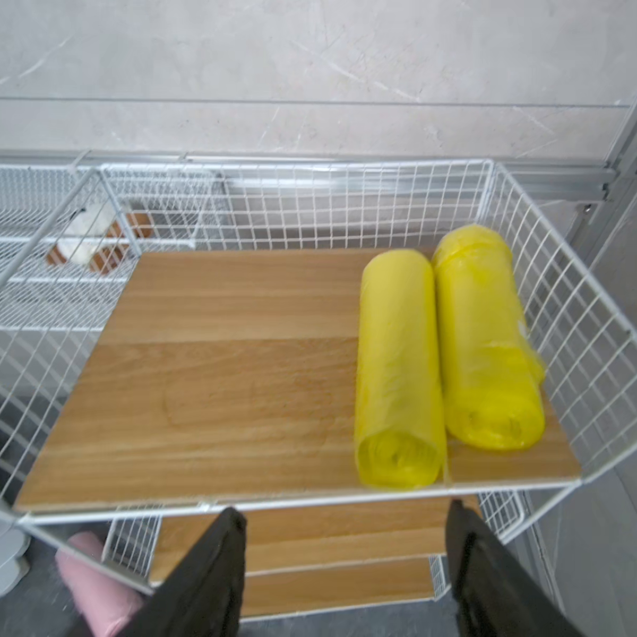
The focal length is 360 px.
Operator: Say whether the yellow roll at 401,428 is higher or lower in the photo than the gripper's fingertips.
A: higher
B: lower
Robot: A
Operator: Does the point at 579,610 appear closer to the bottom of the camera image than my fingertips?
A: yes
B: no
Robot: A
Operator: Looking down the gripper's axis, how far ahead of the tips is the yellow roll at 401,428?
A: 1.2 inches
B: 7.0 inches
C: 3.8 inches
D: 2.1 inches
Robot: D
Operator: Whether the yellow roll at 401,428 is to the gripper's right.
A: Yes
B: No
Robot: A
